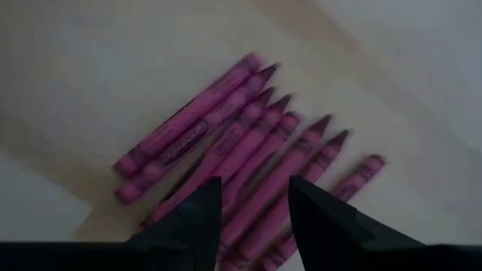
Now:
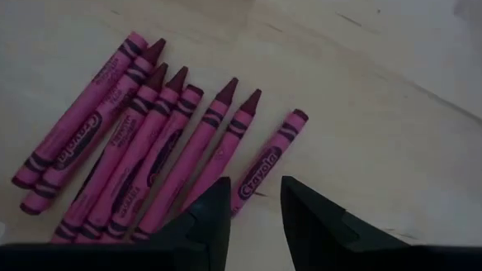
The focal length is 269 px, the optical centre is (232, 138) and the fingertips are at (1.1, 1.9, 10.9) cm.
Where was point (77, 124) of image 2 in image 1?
[185, 127]
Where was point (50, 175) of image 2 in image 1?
[149, 170]
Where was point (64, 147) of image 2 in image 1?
[168, 146]
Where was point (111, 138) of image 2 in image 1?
[213, 147]
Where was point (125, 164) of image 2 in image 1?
[219, 172]
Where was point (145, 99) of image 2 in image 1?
[250, 117]
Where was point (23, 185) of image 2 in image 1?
[122, 173]
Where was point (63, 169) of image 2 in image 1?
[163, 167]
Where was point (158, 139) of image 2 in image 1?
[255, 157]
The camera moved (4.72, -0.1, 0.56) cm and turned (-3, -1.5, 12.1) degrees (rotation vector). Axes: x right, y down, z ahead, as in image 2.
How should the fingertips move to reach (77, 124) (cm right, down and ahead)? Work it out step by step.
Match in image 1: (185, 127)
Lens distortion: small
Corrected for the turn = (185, 127) rotated by (3, 1.5, -12.1) degrees = (189, 122)
Shift in x = 189 - 77 = 112 px
Pixels from centre = 189 - 232 = -43 px
Depth = (focal length · move right - pixels from centre · move ahead) / shift = (269 · 4.72 - (-43) · 0.56) / 112 = (1269.68 - (-24.08)) / 112 = 1293.76 / 112 = 11.6 cm
Right of the camera = (x - centre x) · depth / focal length = (77 - 232) · 11.6 / 269 = -6.7 cm
Down from the camera = (y - centre y) · depth / focal length = (124 - 138) · 11.6 / 269 = -0.6 cm
From the fingertips = (right, down, depth) - fingertips = (-6.7, -0.6, 11.6) - (1.1, 1.9, 10.9) = (-7.8, -2.5, 0.7) cm
Would the fingertips close on that exact spot? no
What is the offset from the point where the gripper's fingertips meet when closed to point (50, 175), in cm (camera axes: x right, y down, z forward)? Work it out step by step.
Match in image 1: (149, 170)
Lens distortion: small
Corrected for the turn = (149, 170) rotated by (3, 1.5, -12.1) degrees = (164, 171)
Shift in x = 164 - 50 = 114 px
Pixels from centre = 164 - 232 = -68 px
Depth = (focal length · move right - pixels from centre · move ahead) / shift = (269 · 4.72 - (-68) · 0.56) / 114 = (1269.68 - (-38.08)) / 114 = 1307.76 / 114 = 11.5 cm
Right of the camera = (x - centre x) · depth / focal length = (50 - 232) · 11.5 / 269 = -7.8 cm
Down from the camera = (y - centre y) · depth / focal length = (175 - 138) · 11.5 / 269 = 1.6 cm
From the fingertips = (right, down, depth) - fingertips = (-7.8, 1.6, 11.5) - (1.1, 1.9, 10.9) = (-8.9, -0.3, 0.6) cm
Would the fingertips close on that exact spot? no
